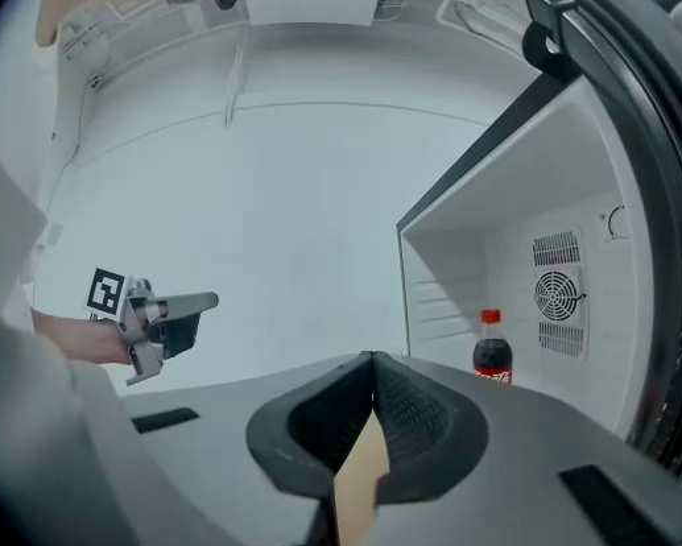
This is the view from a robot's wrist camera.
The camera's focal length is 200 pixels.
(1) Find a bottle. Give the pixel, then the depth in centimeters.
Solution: <494, 350>, 22.9 cm
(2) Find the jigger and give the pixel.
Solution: I can't tell, because I don't see any jigger.
